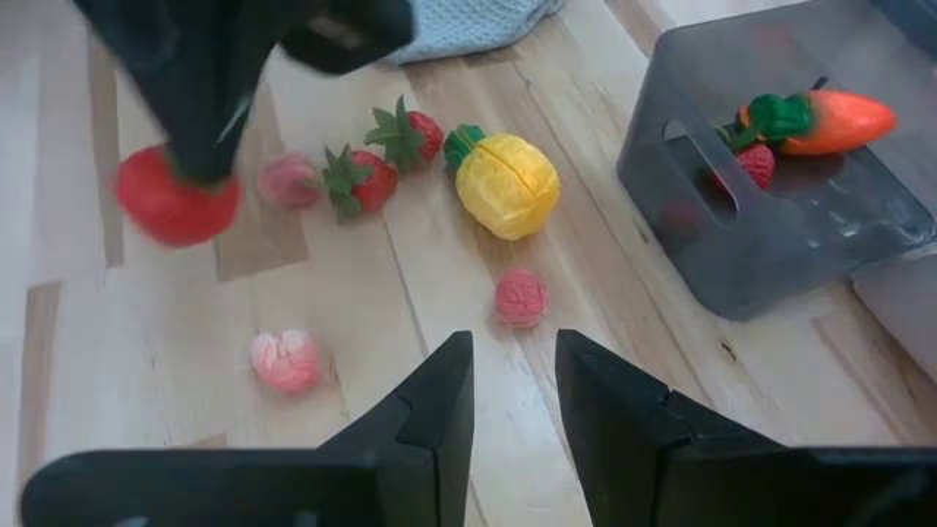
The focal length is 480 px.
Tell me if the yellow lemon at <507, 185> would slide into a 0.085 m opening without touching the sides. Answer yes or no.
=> Yes
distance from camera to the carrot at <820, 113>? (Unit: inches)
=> Around 11.1 in
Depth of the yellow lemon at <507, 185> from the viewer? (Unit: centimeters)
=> Around 23.2 cm
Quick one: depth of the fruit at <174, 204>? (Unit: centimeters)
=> Around 15.7 cm
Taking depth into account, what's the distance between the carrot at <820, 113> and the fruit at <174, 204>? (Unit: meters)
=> Around 0.338 m
